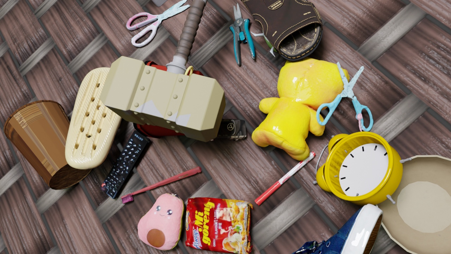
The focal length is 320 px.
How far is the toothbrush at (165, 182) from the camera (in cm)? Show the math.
Edge pixels: (121, 201), (201, 169)
True span across the view ≈ 17.8 cm
Span in pixels = √((201 - 121)² + (201 - 169)²) = 86 px
Distance = focal length × true span / span in pixels = 320 × 17.8 / 86 = 66.2 cm
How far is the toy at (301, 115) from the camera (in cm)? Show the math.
Edge pixels: (334, 63), (290, 156)
True span across the view ≈ 18.7 cm
Span in pixels = √((334 - 290)² + (156 - 63)²) = 103 px
Distance = focal length × true span / span in pixels = 320 × 18.7 / 103 = 58.1 cm
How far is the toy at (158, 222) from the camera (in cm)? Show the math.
Edge pixels: (164, 193), (164, 250)
True span across the view ≈ 11.1 cm
Span in pixels = 250 - 193 = 57 px
Distance = focal length × true span / span in pixels = 320 × 11.1 / 57 = 62.3 cm
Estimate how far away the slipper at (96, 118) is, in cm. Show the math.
Edge pixels: (109, 67), (83, 169)
True span across the view ≈ 23.5 cm
Span in pixels = √((109 - 83)² + (169 - 67)²) = 105 px
Distance = focal length × true span / span in pixels = 320 × 23.5 / 105 = 71.6 cm
